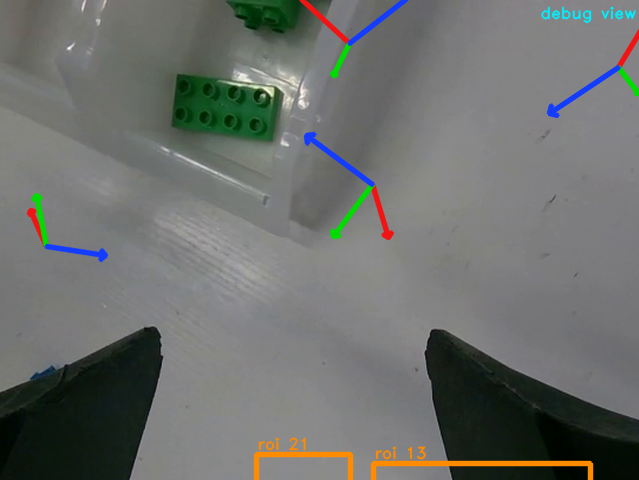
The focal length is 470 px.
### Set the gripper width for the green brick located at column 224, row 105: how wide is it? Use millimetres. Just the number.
30

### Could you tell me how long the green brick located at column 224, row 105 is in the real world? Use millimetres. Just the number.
66

